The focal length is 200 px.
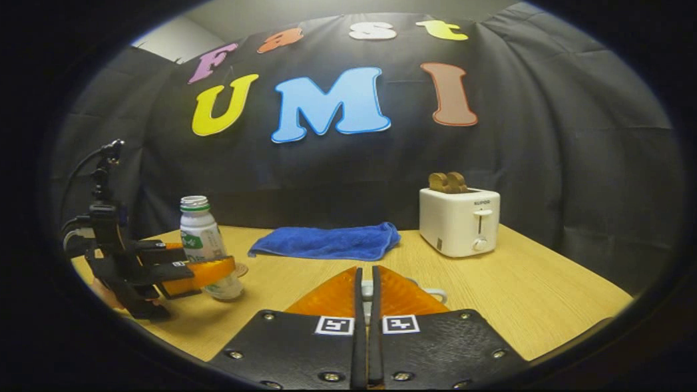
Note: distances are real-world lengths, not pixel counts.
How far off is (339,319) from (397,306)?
3.2 centimetres

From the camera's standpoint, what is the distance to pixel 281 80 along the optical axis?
51.3cm

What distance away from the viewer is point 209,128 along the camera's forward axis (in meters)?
0.566

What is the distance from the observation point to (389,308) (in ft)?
0.270

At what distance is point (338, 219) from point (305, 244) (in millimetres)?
162

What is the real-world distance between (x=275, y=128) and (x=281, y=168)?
14.1cm

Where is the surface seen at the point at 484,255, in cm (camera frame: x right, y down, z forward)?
(30.1, 14.7, 34.6)

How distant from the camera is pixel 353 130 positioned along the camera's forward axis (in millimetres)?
520

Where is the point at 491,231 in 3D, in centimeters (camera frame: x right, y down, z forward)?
(29.6, 8.0, 33.0)

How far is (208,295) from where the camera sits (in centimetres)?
22.5

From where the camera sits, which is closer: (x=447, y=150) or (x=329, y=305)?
(x=329, y=305)

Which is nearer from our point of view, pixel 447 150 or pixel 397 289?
pixel 397 289

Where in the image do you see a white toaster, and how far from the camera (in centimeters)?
[460,221], 33.8 centimeters

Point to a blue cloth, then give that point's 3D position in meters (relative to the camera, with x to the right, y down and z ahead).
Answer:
(327, 241), at (-0.048, 0.115, 0.444)

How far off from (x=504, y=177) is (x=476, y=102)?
0.920ft

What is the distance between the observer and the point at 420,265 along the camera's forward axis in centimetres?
35.4

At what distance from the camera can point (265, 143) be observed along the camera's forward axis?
55.6cm

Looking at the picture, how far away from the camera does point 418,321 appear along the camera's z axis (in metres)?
0.062

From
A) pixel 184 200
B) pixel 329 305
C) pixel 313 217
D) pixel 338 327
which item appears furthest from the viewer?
pixel 313 217
